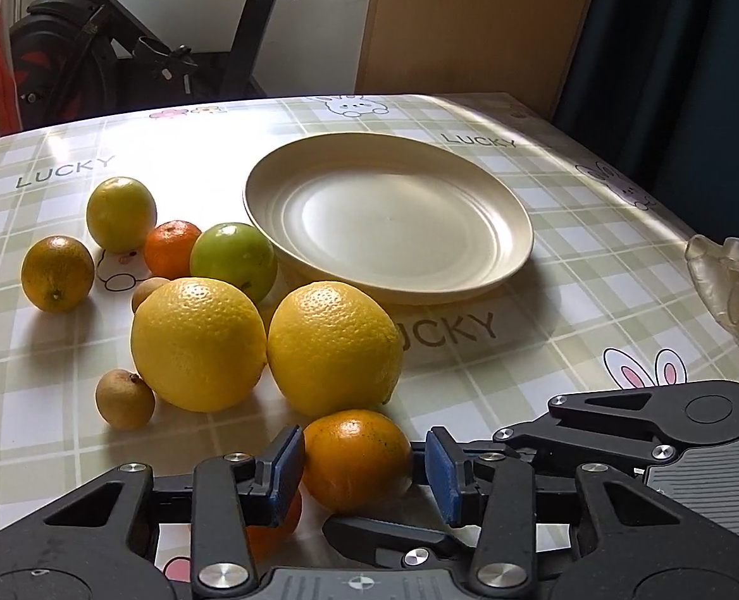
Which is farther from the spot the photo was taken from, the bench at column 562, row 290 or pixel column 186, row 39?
pixel column 186, row 39
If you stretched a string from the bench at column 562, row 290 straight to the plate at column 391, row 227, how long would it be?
about 4.9 in
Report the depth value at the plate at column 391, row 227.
about 12.4 in
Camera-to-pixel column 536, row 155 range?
about 18.6 in
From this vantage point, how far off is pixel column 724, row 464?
about 4.0 in
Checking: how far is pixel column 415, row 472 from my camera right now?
about 6.1 in
